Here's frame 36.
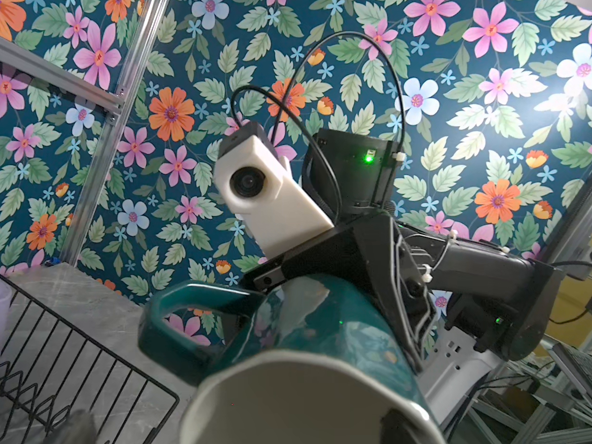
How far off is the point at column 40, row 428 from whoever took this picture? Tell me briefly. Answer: About 35.4 centimetres.
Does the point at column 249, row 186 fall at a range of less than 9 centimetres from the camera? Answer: nope
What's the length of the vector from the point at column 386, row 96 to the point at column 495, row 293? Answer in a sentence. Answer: I'd say 48.8 centimetres.
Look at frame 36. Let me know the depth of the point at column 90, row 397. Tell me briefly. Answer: Maybe 43.8 centimetres.
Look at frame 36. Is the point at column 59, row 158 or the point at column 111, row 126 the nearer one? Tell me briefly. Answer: Looks like the point at column 59, row 158.
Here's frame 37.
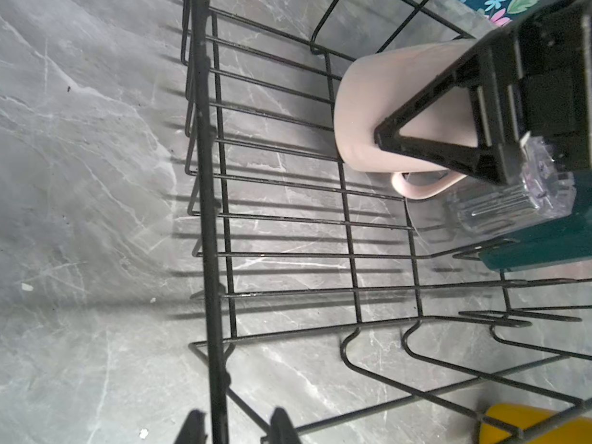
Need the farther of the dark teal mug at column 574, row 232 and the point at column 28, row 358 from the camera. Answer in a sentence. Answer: The dark teal mug at column 574, row 232 lies farther out.
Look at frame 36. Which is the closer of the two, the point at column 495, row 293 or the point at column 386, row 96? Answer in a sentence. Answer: The point at column 495, row 293 is nearer the lens.
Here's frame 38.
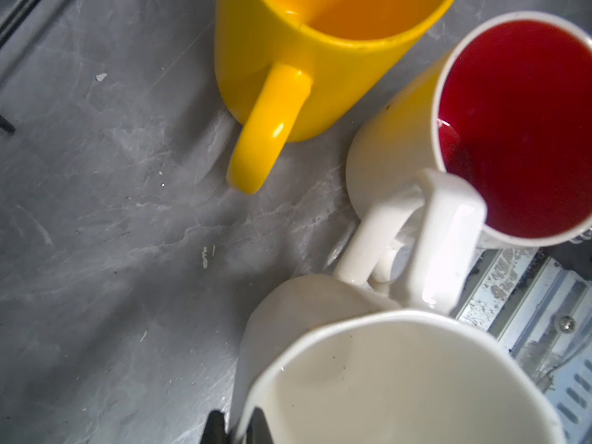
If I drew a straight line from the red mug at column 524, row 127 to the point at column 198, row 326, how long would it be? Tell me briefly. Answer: 19.2 centimetres
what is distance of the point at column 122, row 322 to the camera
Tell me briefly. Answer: Looks like 16.4 centimetres.
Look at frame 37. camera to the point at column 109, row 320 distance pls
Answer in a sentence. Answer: The camera is 17.4 centimetres from the point at column 109, row 320.
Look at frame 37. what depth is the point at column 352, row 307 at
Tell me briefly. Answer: 29.1 centimetres.
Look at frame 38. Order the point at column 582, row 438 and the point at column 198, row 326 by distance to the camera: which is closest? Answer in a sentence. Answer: The point at column 198, row 326 is in front.
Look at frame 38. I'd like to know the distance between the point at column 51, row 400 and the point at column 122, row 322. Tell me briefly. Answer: Roughly 5.5 centimetres in a straight line.
